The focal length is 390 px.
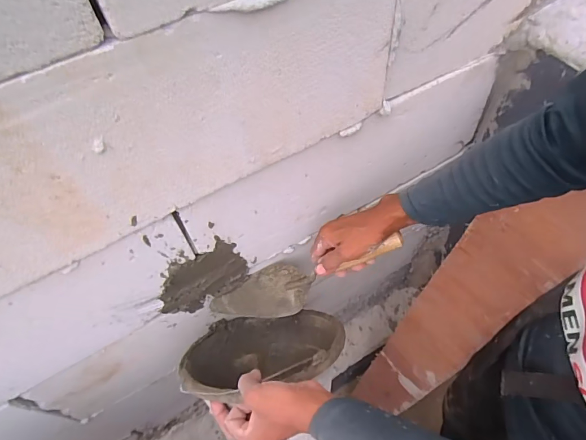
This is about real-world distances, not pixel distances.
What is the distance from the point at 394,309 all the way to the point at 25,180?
1.039m

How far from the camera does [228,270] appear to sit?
0.591m

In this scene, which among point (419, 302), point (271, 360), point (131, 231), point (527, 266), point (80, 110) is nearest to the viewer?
point (80, 110)

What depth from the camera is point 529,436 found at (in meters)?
0.439

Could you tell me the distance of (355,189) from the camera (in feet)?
2.070

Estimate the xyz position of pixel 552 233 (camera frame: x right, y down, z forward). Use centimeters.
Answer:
(39.9, 2.0, 59.3)

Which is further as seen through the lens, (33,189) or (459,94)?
(459,94)

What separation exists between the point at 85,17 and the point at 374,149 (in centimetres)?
40.7

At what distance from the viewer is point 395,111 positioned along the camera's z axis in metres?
0.534

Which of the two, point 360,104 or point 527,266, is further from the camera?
point 527,266

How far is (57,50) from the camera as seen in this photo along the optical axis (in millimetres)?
273

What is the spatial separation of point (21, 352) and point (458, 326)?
718 millimetres

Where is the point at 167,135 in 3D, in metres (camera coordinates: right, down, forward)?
(-0.119, -0.081, 0.368)

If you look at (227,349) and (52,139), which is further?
(227,349)

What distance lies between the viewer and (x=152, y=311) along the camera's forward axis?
559 mm

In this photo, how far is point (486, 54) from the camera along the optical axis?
55.9cm

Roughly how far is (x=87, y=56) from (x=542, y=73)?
0.591 m

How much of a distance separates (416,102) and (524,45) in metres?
0.186

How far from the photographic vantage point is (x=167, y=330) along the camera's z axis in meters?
0.615

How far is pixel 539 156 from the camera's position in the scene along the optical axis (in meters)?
0.398

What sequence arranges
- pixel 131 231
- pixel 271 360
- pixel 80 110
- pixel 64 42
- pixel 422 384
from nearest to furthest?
pixel 64 42, pixel 80 110, pixel 131 231, pixel 271 360, pixel 422 384

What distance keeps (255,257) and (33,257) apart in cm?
30.0

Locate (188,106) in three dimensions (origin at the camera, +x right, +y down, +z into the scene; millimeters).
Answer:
(-97, -106, 358)
